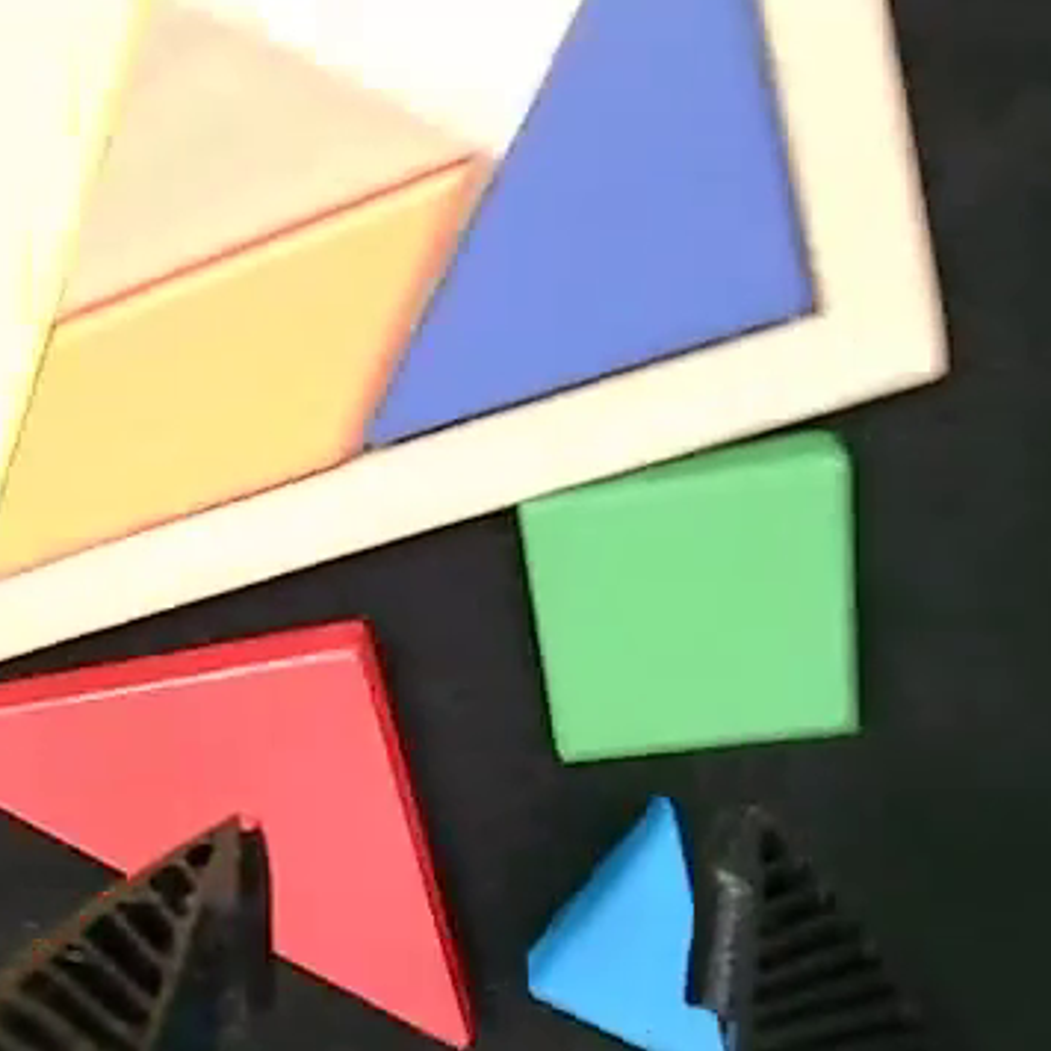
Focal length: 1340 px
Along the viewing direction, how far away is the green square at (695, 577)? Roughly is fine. about 17 centimetres
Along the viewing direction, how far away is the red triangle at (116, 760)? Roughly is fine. about 18 centimetres
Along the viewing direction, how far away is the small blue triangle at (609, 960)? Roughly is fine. about 20 centimetres
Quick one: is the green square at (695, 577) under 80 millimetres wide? yep
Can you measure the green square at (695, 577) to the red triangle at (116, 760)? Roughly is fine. about 8 centimetres
